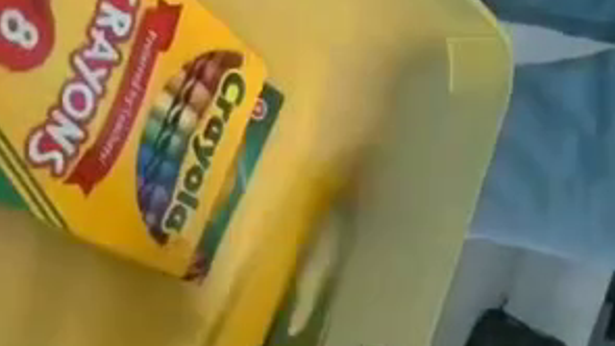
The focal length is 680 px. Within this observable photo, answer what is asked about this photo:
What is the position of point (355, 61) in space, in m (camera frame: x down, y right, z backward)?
(-0.038, 0.016, -0.240)

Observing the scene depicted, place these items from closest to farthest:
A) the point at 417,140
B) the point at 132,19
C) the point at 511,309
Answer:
the point at 132,19
the point at 417,140
the point at 511,309

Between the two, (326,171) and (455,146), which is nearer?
(455,146)

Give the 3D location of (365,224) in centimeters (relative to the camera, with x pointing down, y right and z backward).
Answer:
(1.8, 1.9, -23.0)

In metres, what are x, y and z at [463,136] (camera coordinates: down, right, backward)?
(-0.011, 0.049, -0.222)

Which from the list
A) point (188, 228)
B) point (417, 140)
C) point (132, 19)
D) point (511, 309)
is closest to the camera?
point (132, 19)

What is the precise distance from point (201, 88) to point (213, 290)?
7.0cm

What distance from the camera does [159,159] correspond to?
189 millimetres

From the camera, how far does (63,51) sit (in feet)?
0.54

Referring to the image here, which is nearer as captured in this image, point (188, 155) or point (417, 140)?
point (188, 155)

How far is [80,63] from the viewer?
167 mm

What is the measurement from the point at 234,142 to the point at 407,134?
5.8cm

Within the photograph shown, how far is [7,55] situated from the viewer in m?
0.15

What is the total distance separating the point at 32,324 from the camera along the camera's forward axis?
17.7cm

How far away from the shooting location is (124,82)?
0.18m

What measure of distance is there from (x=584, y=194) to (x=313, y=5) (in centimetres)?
39.6

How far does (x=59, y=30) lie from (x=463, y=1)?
0.364ft

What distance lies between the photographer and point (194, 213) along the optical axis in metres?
0.20

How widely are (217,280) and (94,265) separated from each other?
50 millimetres

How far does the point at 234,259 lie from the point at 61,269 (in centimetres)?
6.5

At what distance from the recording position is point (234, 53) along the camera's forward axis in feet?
0.69

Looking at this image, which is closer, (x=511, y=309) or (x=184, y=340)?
(x=184, y=340)

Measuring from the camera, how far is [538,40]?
63.7 cm
